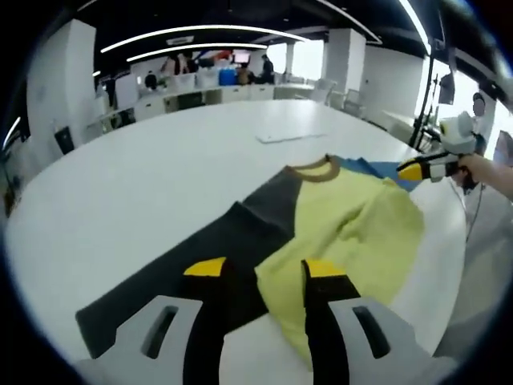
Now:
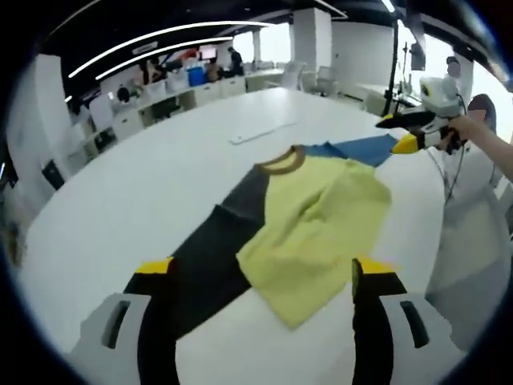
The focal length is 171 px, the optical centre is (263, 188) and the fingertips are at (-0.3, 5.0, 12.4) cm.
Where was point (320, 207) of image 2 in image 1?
[358, 224]
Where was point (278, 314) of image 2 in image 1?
[296, 349]
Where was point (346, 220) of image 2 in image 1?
[383, 243]
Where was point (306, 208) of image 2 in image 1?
[344, 223]
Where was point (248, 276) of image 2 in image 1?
[267, 297]
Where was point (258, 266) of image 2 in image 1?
[283, 285]
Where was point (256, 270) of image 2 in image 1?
[278, 291]
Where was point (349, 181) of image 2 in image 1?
[388, 201]
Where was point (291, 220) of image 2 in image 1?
[328, 234]
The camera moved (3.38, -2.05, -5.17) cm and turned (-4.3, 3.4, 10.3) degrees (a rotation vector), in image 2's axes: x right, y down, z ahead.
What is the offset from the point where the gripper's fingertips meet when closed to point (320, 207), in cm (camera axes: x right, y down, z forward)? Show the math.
Same point in image 1: (358, 224)
Lens distortion: too large to triangulate
Estimated depth: about 27.0 cm
Right of the camera: about 9.4 cm
Down from the camera: about 3.1 cm
From the fingertips = (right, down, depth) - fingertips = (9.4, 3.1, 27.0) - (-0.3, 5.0, 12.4) = (9.7, -1.9, 14.6) cm
Is that point where the fingertips would close? no
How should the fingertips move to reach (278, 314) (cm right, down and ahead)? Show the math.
Same point in image 1: (296, 349)
Lens distortion: too large to triangulate
Estimated depth: about 16.8 cm
Right of the camera: about 1.9 cm
Down from the camera: about 15.7 cm
From the fingertips = (right, down, depth) - fingertips = (1.9, 15.7, 16.8) - (-0.3, 5.0, 12.4) = (2.2, 10.7, 4.4) cm
Is that point where the fingertips would close? no
